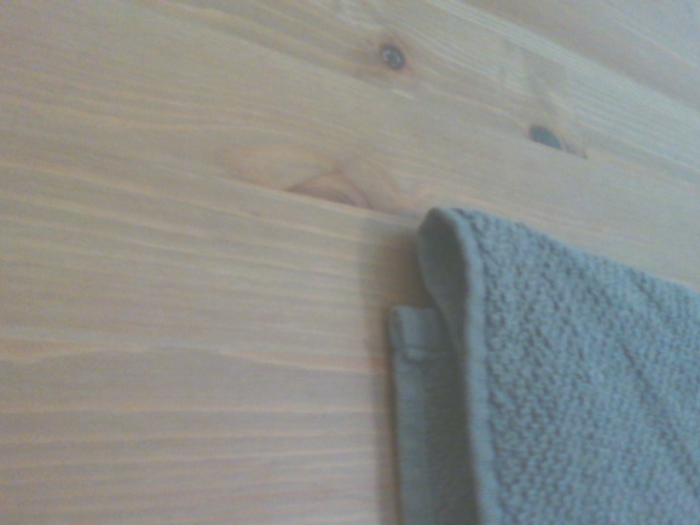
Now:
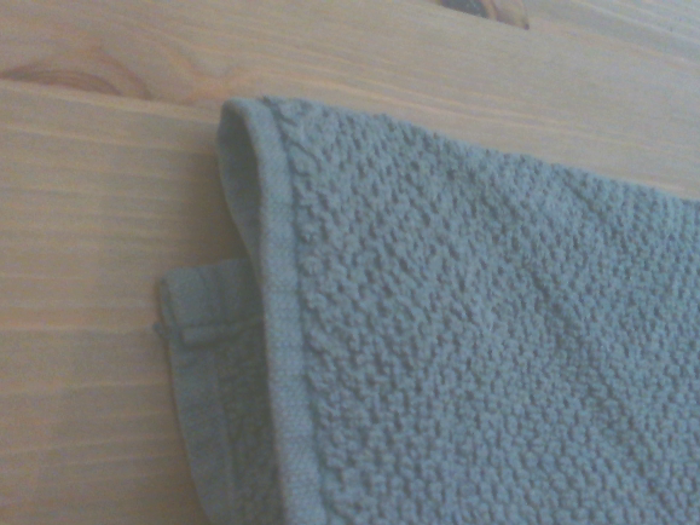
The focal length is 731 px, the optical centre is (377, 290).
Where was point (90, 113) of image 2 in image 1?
[340, 218]
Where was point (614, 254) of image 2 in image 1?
[669, 334]
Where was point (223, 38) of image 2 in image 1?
[407, 164]
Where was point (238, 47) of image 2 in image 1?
[417, 171]
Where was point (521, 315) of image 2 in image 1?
[619, 376]
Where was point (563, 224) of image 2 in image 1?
[638, 311]
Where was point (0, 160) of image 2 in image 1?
[296, 250]
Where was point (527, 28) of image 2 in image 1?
[586, 158]
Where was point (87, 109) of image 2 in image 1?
[339, 215]
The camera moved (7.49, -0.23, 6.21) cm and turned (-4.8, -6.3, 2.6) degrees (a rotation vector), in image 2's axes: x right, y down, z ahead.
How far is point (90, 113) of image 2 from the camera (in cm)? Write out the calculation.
Same point in image 1: (340, 218)
Lens distortion: small
Corrected for the turn = (340, 218) rotated by (4.8, 6.3, -2.6) degrees = (416, 155)
Parallax in x = 416 − 90 = 326 px
Pixels from centre = 416 − 377 = 39 px
Depth = (focal length × move right − pixels from centre × move ahead) ÷ parallax = (731 × 7.49 − 39 × 6.21) ÷ 326 = (5475.19 − 242.19) ÷ 326 = 5233 ÷ 326 = 16.1 cm
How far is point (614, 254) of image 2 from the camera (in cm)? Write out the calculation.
Same point in image 1: (669, 334)
Lens distortion: small
Corrected for the turn = (669, 334) rotated by (4.8, 6.3, -2.6) degrees = (767, 257)
Parallax in x = 767 − 614 = 153 px
Pixels from centre = 767 − 377 = 390 px
Depth = (focal length × move right − pixels from centre × move ahead) ÷ parallax = (731 × 7.49 − 390 × 6.21) ÷ 153 = (5475.19 − 2421.9) ÷ 153 = 3053.29 ÷ 153 = 20.0 cm
